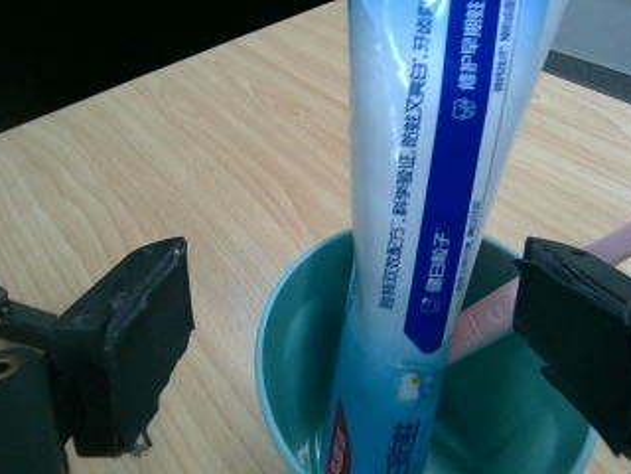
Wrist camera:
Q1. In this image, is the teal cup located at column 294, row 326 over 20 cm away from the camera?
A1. No.

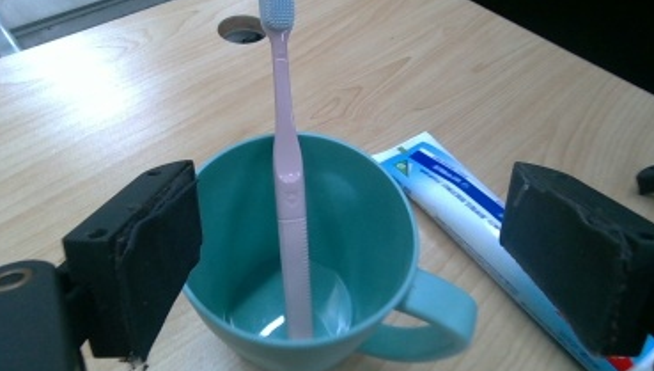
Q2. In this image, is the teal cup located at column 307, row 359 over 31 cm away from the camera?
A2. No.

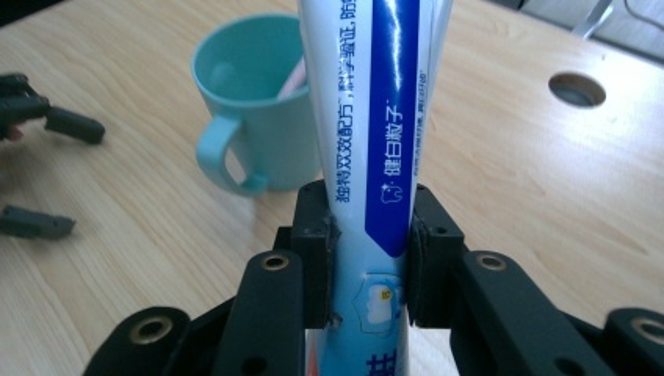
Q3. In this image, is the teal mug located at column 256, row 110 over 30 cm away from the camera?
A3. No.

